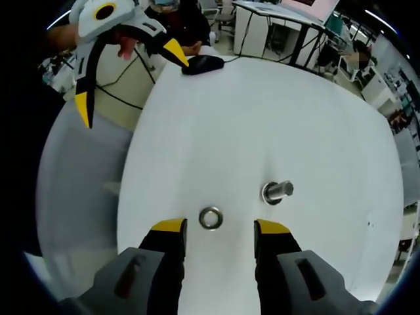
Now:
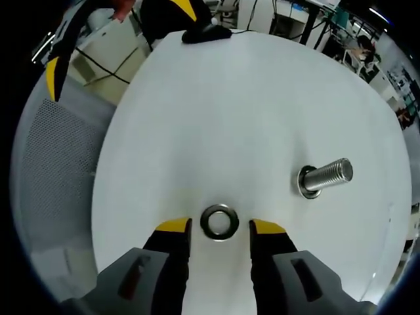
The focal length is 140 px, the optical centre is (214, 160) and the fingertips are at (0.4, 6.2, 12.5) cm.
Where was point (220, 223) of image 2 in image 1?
[211, 218]
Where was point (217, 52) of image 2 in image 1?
[211, 83]
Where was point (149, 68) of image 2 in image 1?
[156, 98]
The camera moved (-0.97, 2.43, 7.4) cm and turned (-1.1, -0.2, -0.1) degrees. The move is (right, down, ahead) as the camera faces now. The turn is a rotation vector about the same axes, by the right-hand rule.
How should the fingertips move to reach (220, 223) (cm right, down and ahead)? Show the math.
Match in image 1: (211, 218)
Lens distortion: small
With the camera's turn undone = (211, 218) rotated by (1.1, 0.2, 0.1) degrees = (211, 215)
Parallax in x = 211 − 220 = -9 px, too small to triangulate
Estimated depth ≈ 11.9 cm
Right of the camera ≈ 0.5 cm
Down from the camera ≈ 5.8 cm
From the fingertips = (right, down, depth) − fingertips = (0.5, 5.8, 11.9) − (0.4, 6.2, 12.5) = (0.1, -0.4, -0.6) cm
Between the fingers? yes
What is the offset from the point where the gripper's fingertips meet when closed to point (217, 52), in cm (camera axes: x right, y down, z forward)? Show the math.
Match in image 1: (211, 83)
Lens distortion: too large to triangulate
Estimated depth ≈ 19.6 cm
Right of the camera ≈ 0.5 cm
Down from the camera ≈ -19.4 cm
From the fingertips = (right, down, depth) − fingertips = (0.5, -19.4, 19.6) − (0.4, 6.2, 12.5) = (0.1, -25.6, 7.1) cm
Between the fingers? no
